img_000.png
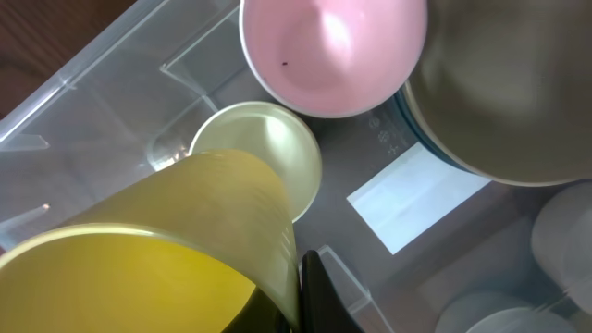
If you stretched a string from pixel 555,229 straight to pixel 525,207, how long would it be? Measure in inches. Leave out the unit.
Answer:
1.2
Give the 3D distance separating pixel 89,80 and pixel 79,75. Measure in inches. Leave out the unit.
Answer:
0.4
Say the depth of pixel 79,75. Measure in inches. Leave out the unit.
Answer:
9.7
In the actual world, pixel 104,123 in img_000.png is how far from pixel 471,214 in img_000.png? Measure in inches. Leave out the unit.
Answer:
13.3
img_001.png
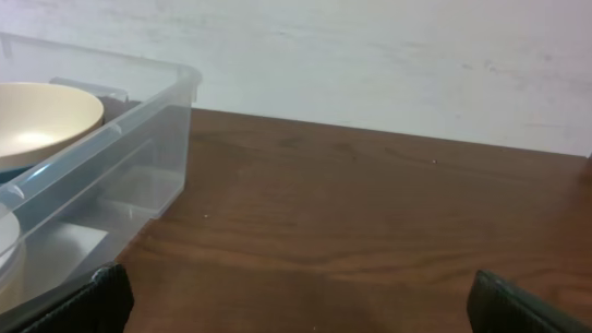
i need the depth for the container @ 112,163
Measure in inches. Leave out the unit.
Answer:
10.1
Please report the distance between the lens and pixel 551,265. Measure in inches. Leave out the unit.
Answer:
14.7
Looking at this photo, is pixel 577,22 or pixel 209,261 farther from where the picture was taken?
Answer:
pixel 577,22
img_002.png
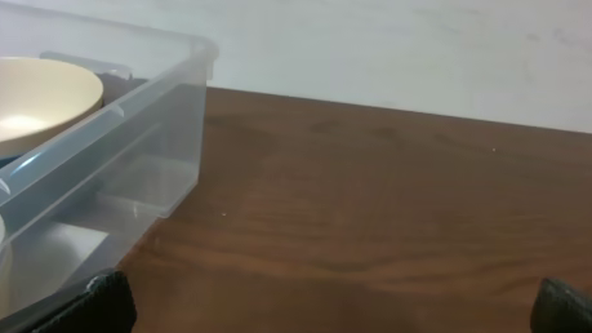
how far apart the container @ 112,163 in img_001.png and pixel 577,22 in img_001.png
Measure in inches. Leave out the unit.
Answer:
26.1
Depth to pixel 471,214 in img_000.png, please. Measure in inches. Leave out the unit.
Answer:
10.9
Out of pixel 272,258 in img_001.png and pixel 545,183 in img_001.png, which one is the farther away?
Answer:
pixel 545,183 in img_001.png
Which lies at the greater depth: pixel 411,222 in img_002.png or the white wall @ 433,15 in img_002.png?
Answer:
white wall @ 433,15 in img_002.png
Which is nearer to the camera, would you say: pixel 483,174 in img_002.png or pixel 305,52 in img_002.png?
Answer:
pixel 483,174 in img_002.png
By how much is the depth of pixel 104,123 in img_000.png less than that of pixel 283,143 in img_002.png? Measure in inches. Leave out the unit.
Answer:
9.7
